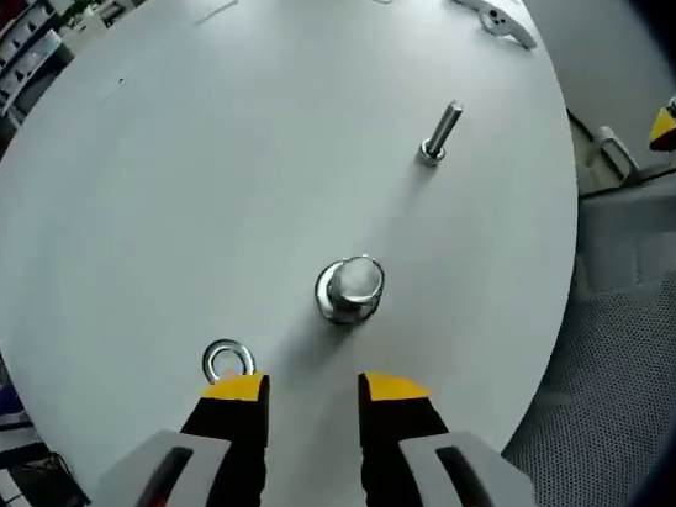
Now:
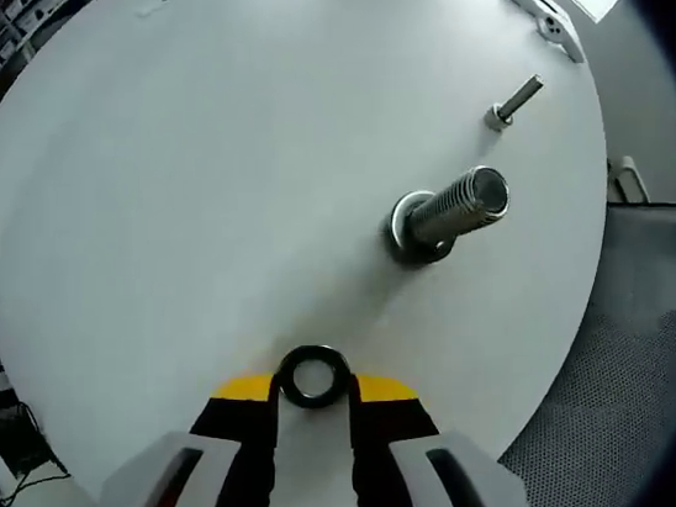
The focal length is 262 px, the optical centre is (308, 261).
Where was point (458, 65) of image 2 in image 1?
[391, 104]
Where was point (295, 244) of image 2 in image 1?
[247, 319]
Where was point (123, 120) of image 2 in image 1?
[105, 217]
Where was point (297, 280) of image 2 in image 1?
[253, 347]
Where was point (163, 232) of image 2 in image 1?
[150, 316]
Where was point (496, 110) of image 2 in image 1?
[425, 147]
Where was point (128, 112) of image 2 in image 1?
[108, 209]
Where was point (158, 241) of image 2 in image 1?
[148, 323]
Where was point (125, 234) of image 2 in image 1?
[122, 318]
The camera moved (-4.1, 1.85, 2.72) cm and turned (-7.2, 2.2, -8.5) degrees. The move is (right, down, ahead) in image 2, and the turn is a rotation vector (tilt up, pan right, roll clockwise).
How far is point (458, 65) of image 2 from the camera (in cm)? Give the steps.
In image 1: (391, 104)
Lens distortion: too large to triangulate
Depth ≈ 14.7 cm
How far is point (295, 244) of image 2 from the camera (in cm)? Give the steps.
In image 1: (247, 319)
Lens distortion: small
Without the rotation = (247, 319) rotated by (7.2, -2.2, 8.5) degrees = (232, 276)
Parallax in x = 232 - 295 = -63 px
Pixels from centre = 232 - 308 = -76 px
Depth = (focal length * move right - pixels from centre * move ahead) / parallax = (262 * (-4.1) - (-76) * 2.72) / (-63) = (-1074.2 - (-206.72)) / (-63) = -867.48 / (-63) = 13.8 cm
